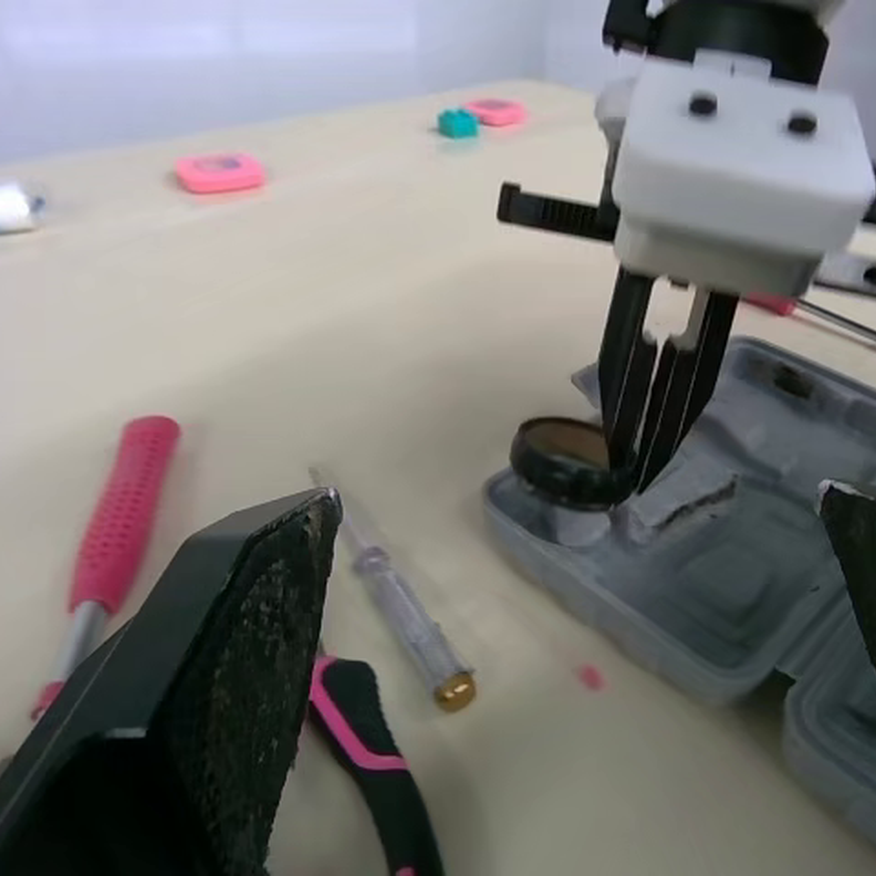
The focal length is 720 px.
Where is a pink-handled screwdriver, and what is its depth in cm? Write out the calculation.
Pixel: (117, 533)
Endpoints: (78, 560), (133, 578)
Size in pixels = sqrt((133 - 78)^2 + (578 - 560)^2) = 58 px
Physical size: about 1.9 cm
Distance = focal length * physical size / size in pixels = 720 * 1.9 / 58 = 23.6 cm
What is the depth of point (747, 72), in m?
0.169
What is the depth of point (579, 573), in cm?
23.8
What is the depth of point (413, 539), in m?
0.268
